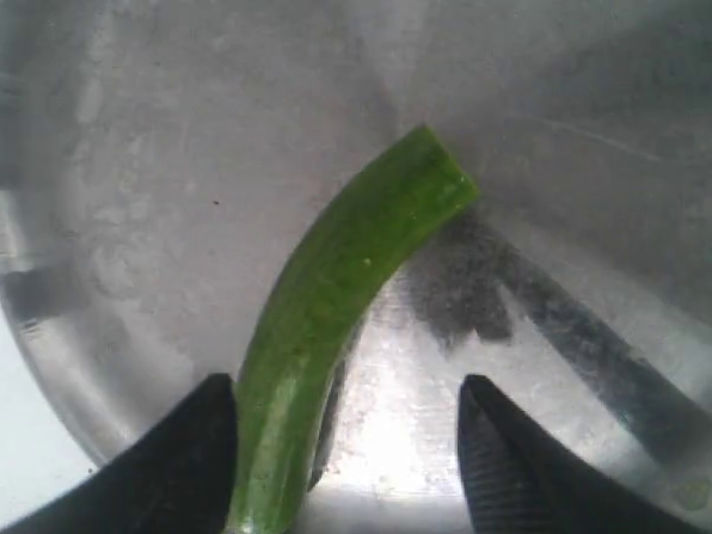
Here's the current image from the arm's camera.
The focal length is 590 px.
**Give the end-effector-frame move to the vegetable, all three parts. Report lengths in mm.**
Right 16 mm, up 38 mm, forward 41 mm

